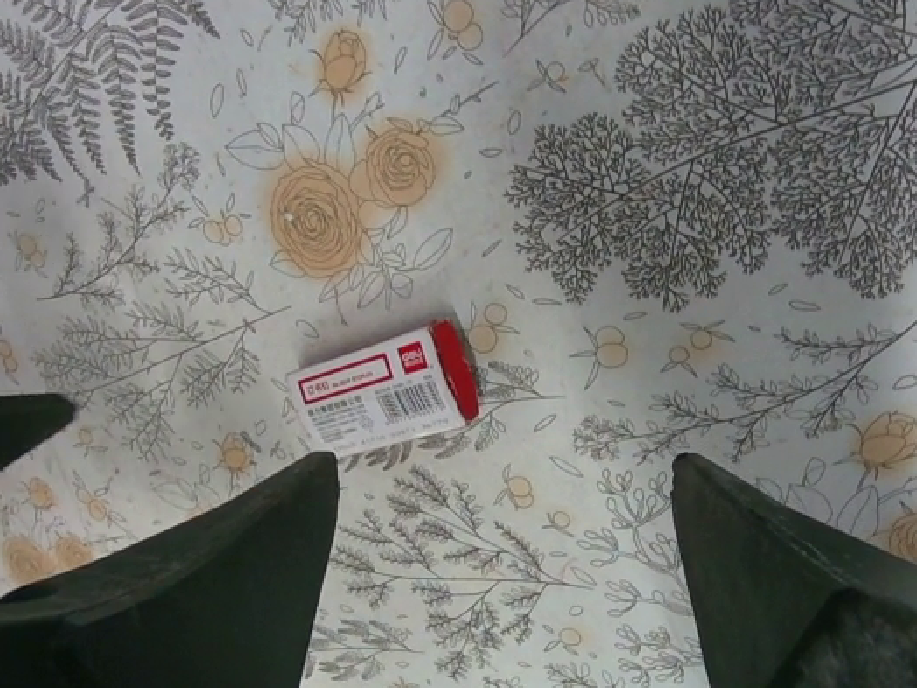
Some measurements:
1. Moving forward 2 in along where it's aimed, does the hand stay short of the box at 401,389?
Yes.
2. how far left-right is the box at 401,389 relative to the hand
3.8 cm to the left.
